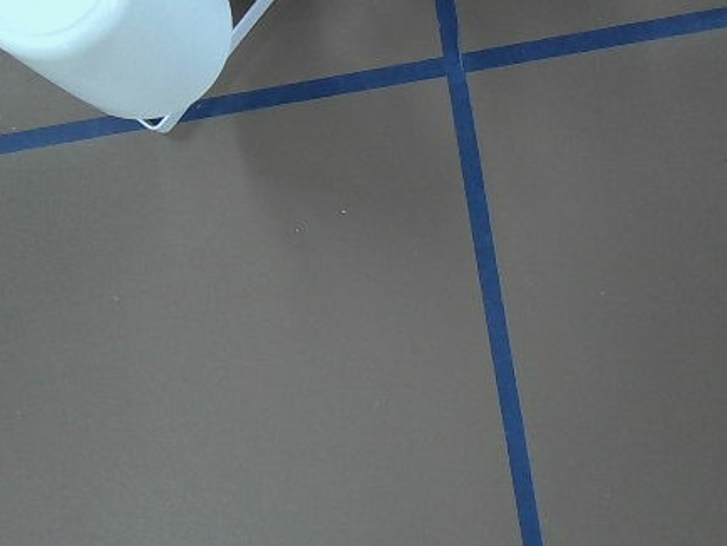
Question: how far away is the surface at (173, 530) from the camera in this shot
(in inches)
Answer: 16

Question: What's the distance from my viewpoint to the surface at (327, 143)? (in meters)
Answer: 0.39

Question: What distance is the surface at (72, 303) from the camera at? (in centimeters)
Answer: 41

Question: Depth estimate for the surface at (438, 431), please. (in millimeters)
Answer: 394

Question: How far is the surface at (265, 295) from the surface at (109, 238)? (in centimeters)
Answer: 9

